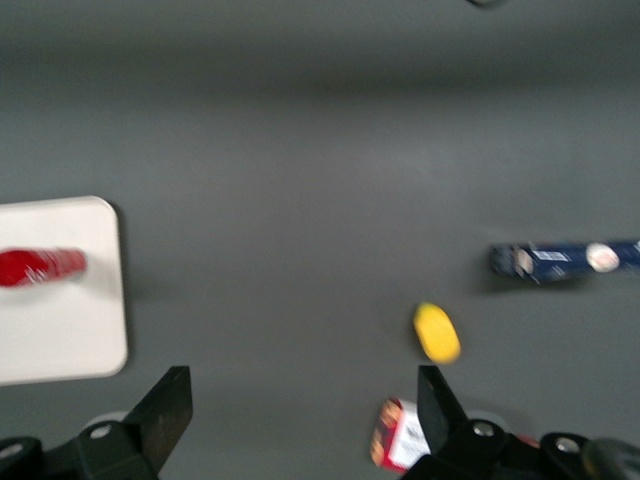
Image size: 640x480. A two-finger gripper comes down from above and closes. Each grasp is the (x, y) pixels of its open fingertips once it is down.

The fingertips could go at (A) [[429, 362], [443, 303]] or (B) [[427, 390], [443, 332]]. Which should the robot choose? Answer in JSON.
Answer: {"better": "A", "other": "finger_hits_object"}

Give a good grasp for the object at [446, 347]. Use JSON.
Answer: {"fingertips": [[412, 339], [456, 324]]}

